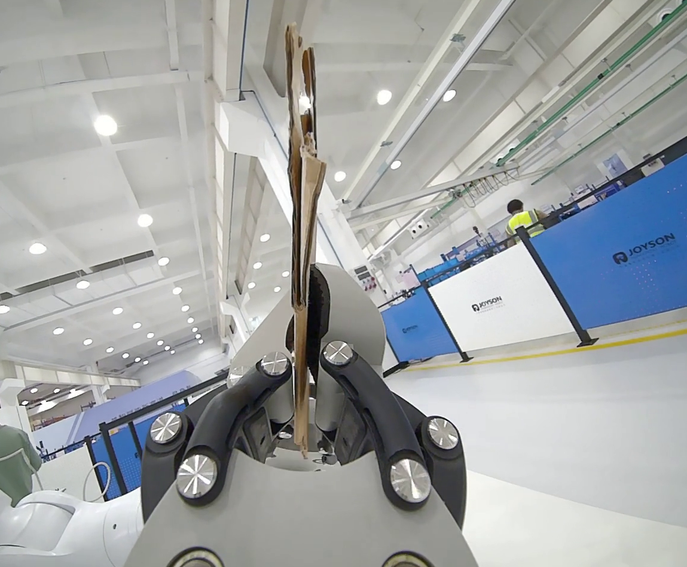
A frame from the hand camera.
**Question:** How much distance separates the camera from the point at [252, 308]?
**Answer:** 643.3 cm

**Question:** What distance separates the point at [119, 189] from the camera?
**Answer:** 384.2 cm

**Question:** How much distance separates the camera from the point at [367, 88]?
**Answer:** 423.9 cm

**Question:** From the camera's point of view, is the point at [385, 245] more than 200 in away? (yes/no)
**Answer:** Yes

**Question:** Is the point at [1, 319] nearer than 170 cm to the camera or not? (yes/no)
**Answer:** No

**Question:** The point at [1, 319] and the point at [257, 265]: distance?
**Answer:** 457.3 cm

